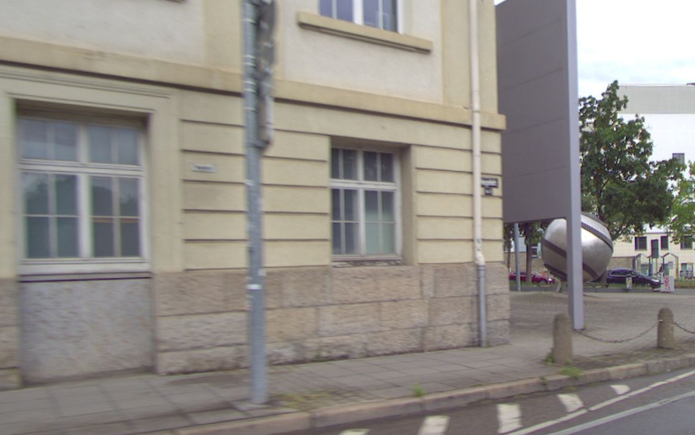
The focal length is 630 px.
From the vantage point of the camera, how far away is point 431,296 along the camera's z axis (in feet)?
34.6

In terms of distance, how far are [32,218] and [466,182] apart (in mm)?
6543

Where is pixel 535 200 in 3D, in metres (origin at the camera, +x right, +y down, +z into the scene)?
(4.57, -0.41, 14.96)

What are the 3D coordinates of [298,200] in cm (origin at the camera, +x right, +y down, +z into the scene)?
(-69, -23, 969)

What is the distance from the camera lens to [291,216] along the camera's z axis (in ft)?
31.6

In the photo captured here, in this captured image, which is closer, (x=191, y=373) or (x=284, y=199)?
(x=191, y=373)

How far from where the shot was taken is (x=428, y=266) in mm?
10591

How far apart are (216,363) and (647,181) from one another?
117ft

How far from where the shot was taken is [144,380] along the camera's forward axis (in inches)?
328

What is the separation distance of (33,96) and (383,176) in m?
5.11

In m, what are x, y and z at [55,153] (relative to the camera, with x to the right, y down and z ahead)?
(-3.64, -0.75, 8.74)

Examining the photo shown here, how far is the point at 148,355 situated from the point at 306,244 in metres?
2.59

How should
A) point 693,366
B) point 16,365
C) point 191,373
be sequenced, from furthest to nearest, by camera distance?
1. point 693,366
2. point 191,373
3. point 16,365

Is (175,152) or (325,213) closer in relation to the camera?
(175,152)

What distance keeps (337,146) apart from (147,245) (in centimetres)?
326

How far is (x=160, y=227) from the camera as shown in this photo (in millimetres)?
8789

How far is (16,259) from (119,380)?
1847mm

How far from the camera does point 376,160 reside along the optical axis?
10.8m

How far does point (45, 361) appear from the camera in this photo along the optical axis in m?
8.27

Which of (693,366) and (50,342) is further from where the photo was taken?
(693,366)

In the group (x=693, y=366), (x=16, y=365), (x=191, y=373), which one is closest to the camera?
(x=16, y=365)

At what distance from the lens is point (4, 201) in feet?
26.4

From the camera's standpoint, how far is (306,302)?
9.52 m
